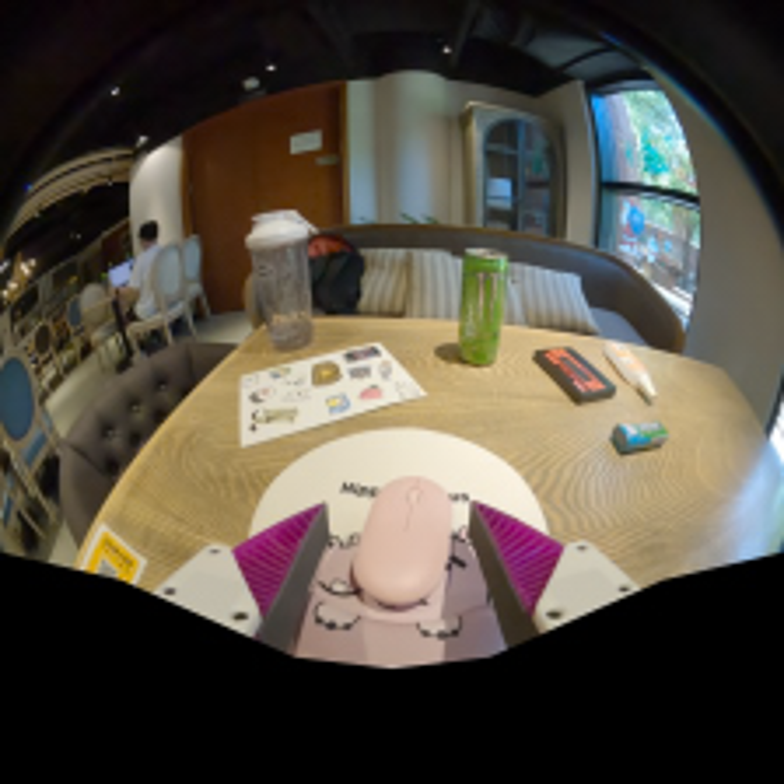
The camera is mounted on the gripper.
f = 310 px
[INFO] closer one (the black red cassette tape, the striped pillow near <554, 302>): The black red cassette tape
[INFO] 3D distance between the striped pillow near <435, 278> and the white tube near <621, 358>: 86 centimeters
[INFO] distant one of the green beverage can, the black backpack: The black backpack
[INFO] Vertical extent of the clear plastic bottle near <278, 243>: 20 centimeters
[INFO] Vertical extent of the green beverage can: 15 centimeters
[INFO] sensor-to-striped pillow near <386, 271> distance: 127 centimeters
